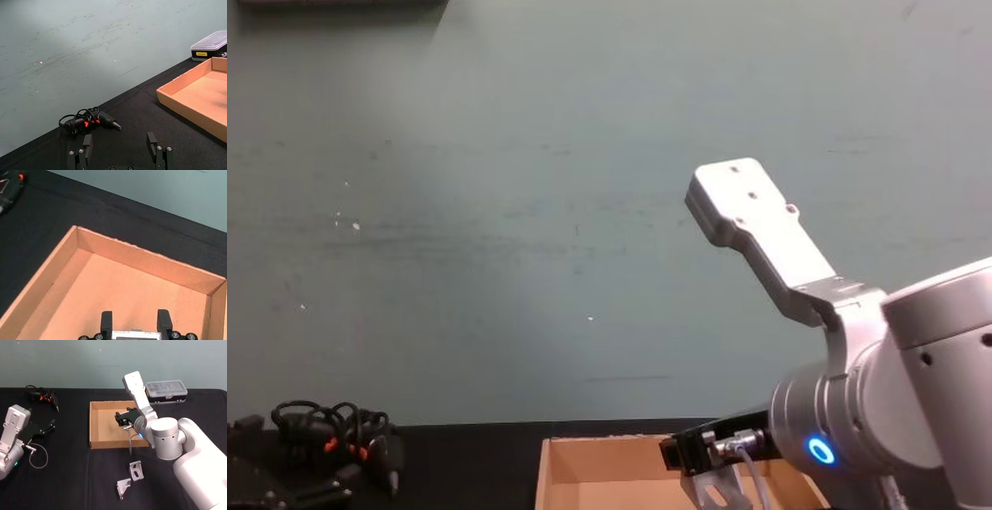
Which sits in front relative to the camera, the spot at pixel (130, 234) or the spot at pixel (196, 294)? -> the spot at pixel (196, 294)
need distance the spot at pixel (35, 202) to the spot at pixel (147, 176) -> 15.4 inches
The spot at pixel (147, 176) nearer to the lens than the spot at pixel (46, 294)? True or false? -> false
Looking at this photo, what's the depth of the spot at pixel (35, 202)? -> 14.6 inches
